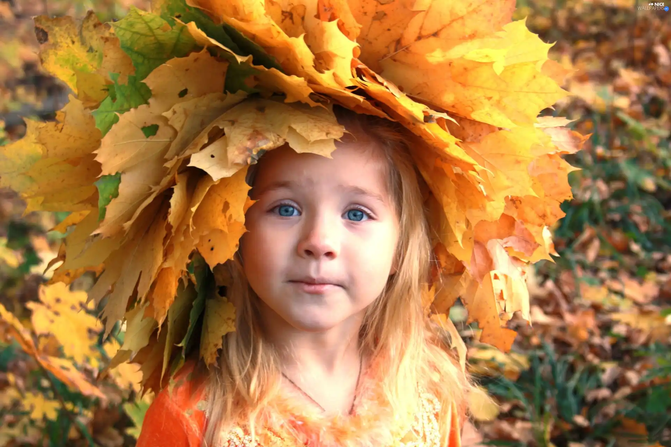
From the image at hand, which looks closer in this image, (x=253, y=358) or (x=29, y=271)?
(x=253, y=358)

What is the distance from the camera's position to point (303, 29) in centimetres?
128

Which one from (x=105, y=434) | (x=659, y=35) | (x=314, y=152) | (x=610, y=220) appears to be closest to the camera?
(x=314, y=152)

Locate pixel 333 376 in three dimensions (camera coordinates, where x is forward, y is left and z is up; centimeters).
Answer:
(167, 1, -38)

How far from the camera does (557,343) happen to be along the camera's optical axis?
10.5 feet

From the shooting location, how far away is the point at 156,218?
137 centimetres

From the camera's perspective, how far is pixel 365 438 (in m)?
1.60

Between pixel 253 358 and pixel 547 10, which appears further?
pixel 547 10

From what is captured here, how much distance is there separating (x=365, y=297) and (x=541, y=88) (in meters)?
0.57

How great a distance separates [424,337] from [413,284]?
0.25 m

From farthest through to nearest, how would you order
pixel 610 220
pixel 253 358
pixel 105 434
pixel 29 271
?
pixel 610 220 > pixel 29 271 > pixel 105 434 > pixel 253 358

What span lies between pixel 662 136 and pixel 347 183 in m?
3.72

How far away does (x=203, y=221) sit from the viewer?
50.5 inches

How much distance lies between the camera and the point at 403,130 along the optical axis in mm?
1475

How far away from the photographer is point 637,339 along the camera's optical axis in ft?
10.5

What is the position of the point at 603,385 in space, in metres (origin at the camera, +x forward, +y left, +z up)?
(2.96, -1.18, -0.71)

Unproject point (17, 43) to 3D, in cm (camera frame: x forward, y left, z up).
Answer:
(412, 194, 110)

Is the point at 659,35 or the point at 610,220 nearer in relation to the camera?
the point at 610,220

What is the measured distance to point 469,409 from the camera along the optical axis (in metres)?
2.21

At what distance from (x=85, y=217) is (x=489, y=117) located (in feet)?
2.78

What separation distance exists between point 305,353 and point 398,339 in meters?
0.28

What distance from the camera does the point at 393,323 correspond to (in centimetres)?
178

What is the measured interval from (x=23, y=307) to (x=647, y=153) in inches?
147
